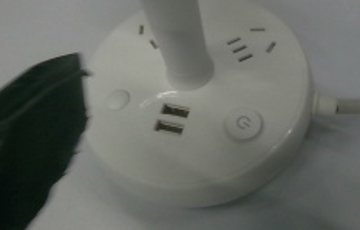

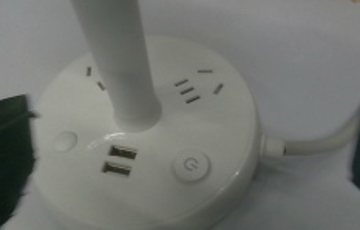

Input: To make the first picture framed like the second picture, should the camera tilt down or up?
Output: Up.
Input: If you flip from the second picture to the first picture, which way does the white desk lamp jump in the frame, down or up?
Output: Up.
